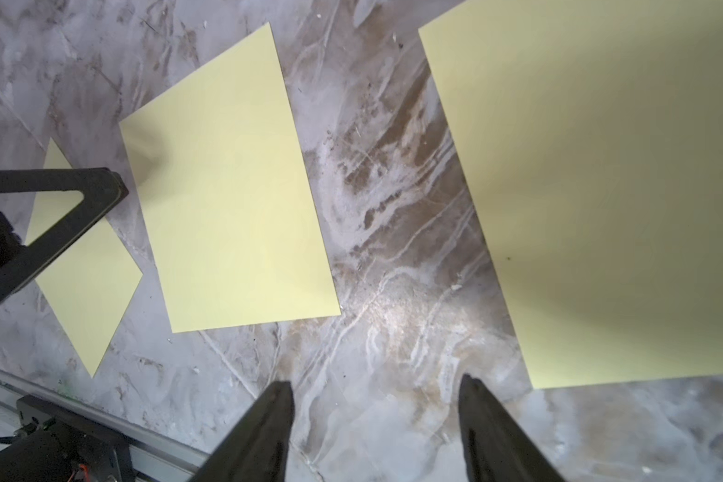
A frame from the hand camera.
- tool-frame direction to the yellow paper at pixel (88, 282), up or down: Down
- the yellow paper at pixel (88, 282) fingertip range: 30.3 cm
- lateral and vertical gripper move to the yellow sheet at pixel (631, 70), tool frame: Right by 8.3 cm, up by 8.3 cm
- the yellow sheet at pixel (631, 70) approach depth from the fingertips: 5.0 cm
